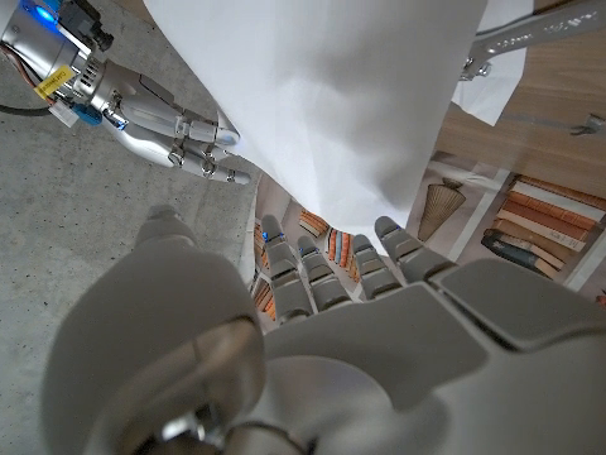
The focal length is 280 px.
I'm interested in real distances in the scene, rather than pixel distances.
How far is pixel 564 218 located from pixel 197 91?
0.869 metres

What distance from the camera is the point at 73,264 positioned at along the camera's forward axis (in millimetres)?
733

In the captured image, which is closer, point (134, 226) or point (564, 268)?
point (564, 268)

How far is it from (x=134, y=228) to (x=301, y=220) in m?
0.502

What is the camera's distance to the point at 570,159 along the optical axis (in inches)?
14.70

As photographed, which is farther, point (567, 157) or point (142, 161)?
point (142, 161)

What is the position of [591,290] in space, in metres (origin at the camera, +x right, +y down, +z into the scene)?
(0.454, 0.091, 0.466)

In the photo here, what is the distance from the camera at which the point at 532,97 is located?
0.272 meters

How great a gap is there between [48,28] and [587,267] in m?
0.753

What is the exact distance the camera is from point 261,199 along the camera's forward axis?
1019 millimetres

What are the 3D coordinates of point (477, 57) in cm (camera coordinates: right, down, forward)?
(13.6, -12.2, 23.0)

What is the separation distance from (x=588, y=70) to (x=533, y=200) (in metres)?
0.387

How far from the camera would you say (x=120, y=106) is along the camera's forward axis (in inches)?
11.57

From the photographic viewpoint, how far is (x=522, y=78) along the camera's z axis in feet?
0.817

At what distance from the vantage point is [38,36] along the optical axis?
0.797 feet

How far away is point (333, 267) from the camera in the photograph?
80.5cm

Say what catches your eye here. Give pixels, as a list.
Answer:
- paper (333, 89)

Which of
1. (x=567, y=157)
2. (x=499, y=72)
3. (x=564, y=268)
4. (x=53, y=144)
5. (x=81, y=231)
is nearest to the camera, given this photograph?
(x=499, y=72)
